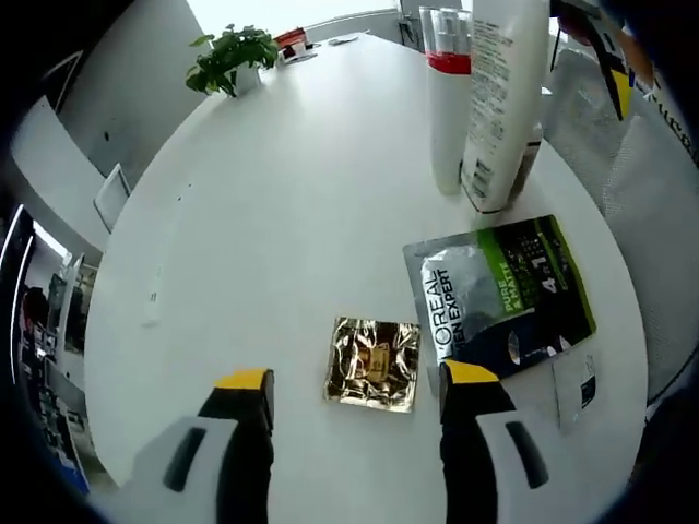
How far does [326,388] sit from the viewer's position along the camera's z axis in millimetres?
147

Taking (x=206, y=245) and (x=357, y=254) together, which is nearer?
(x=357, y=254)

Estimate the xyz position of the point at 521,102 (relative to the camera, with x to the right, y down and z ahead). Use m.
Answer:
(0.077, -0.073, 0.065)

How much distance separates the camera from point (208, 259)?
0.235 meters

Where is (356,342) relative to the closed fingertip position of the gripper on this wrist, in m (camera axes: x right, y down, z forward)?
(0.004, 0.007, 0.033)

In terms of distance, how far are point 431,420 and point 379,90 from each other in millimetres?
477

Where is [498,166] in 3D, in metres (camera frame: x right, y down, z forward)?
(0.084, -0.055, 0.107)

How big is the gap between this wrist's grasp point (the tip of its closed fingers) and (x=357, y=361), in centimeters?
3.3

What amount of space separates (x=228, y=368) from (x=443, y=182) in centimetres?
25.6

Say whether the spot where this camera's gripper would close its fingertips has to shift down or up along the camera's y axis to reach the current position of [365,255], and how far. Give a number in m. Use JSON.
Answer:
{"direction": "up", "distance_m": 0.055}

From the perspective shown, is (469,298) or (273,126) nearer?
(469,298)

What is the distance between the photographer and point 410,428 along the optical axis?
121 millimetres

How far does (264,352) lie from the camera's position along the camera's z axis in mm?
169

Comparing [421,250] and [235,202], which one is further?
[235,202]

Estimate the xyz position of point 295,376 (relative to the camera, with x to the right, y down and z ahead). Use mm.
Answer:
(-45, 87, 155)

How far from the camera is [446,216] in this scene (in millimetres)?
187

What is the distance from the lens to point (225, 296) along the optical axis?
204 millimetres

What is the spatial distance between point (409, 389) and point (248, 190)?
28.8 centimetres

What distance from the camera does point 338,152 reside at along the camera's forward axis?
0.863ft

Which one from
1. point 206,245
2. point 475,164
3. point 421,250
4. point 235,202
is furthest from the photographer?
point 235,202

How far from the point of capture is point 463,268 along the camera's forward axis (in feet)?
0.528

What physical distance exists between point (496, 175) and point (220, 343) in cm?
25.9

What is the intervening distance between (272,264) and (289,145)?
0.198 metres

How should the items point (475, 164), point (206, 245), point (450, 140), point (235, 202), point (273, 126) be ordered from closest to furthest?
point (475, 164) < point (450, 140) < point (206, 245) < point (235, 202) < point (273, 126)

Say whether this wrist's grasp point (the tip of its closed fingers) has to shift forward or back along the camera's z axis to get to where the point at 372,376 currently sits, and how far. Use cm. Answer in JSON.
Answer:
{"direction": "forward", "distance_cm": 1.9}

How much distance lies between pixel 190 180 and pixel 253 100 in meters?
0.349

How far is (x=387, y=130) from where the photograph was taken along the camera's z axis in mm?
265
